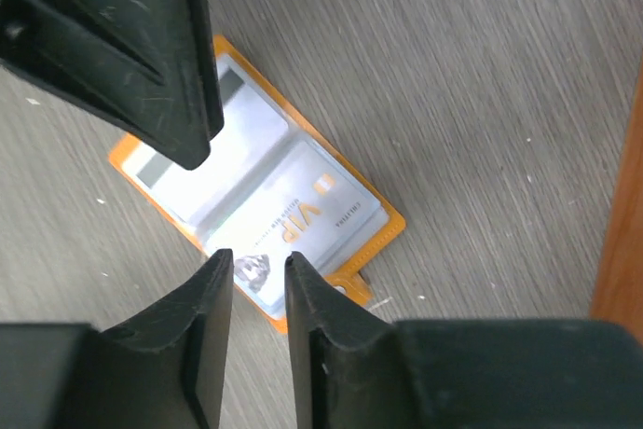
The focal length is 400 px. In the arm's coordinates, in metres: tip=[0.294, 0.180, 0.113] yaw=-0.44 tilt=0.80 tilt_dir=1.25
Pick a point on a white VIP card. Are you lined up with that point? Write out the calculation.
White VIP card: at (308, 206)
Where the gripper would land, going straight down: (276, 229)
Gap right in the image: about 0.018 m
Gap up in the image: about 0.013 m
Image right, in the arm's axes = (cos(yaw), sin(yaw)) = (cos(-0.44), sin(-0.44)) = (0.905, -0.426)
Image up, in the arm's axes = (-sin(yaw), cos(yaw)) = (0.426, 0.905)
Move = gap right * image right + gap up * image up = 0.018 * (0.905, -0.426) + 0.013 * (0.426, 0.905) = (0.022, 0.004) m
Target = tip + move = (0.294, 0.180) + (0.022, 0.004) = (0.316, 0.184) m
Length of the move = sqrt(0.022^2 + 0.004^2) = 0.022 m
Lined up (within 0.02 m)? 0.022 >= 0.02, so no
